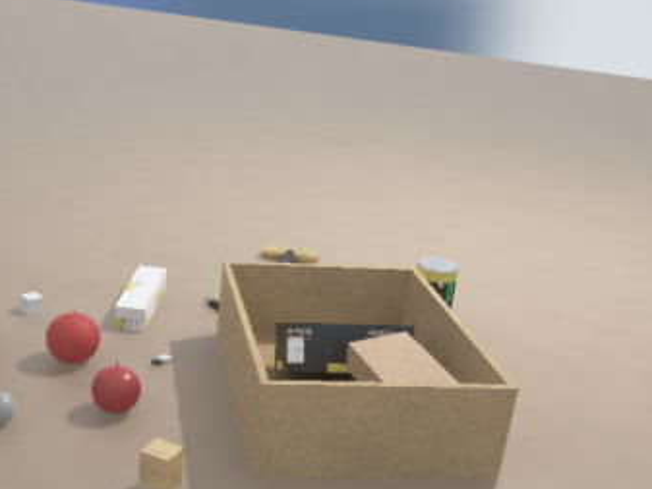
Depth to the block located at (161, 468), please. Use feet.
about 3.2 ft
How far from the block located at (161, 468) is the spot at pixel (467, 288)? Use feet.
about 3.0 ft
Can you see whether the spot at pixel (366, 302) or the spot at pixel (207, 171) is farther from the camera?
the spot at pixel (207, 171)
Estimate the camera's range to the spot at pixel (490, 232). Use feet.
about 6.9 ft
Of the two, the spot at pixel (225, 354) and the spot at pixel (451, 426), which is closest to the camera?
the spot at pixel (451, 426)
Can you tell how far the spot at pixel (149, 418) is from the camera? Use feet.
about 3.7 ft
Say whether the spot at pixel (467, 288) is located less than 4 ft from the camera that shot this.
no
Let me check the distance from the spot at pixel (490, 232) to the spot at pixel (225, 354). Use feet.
about 3.2 ft
